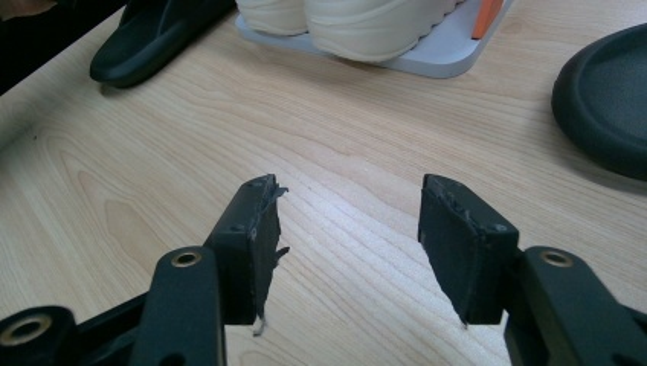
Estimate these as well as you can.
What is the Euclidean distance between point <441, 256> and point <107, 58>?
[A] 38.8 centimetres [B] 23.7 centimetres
[A] 38.8 centimetres
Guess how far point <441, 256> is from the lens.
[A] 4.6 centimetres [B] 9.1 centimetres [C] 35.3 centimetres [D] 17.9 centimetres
[B] 9.1 centimetres
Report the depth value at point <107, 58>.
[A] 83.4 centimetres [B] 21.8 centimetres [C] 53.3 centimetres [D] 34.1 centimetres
[D] 34.1 centimetres
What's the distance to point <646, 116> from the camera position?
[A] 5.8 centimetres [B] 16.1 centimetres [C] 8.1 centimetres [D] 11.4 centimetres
[B] 16.1 centimetres
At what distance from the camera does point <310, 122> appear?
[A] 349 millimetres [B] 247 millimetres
[B] 247 millimetres
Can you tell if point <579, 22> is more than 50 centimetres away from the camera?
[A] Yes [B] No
[B] No
